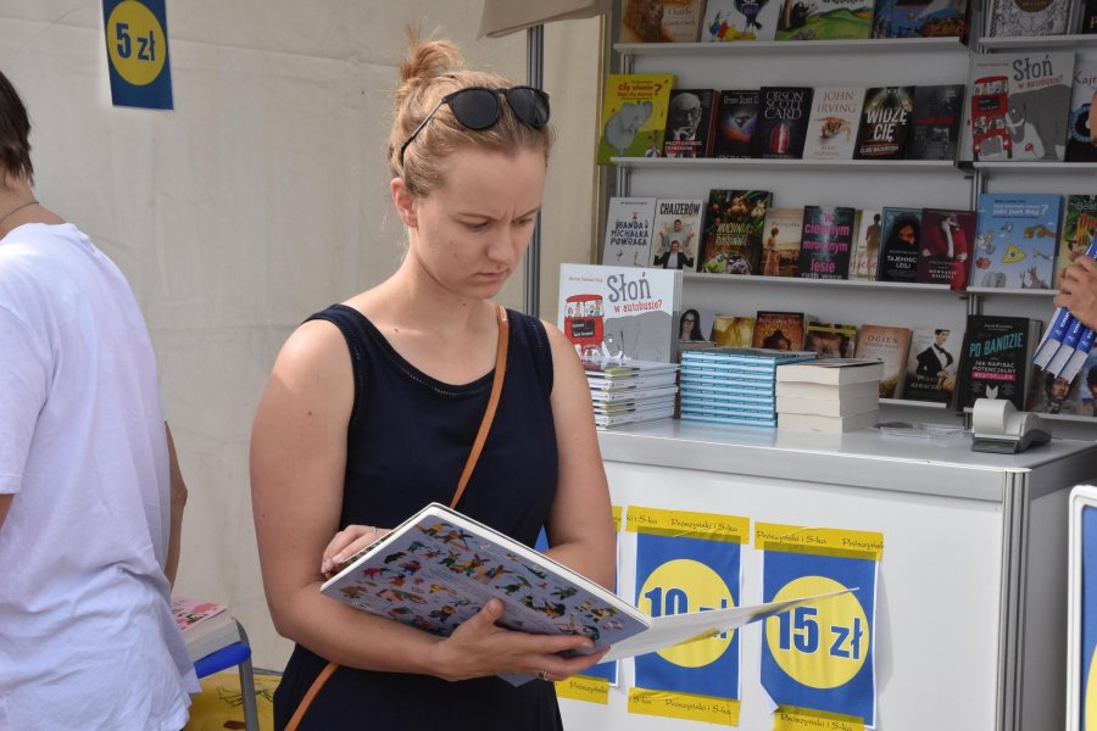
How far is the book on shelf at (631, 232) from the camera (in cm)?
563.3
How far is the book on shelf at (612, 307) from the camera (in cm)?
268.4
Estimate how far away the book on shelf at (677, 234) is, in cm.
557.4
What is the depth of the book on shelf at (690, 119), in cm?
552.7
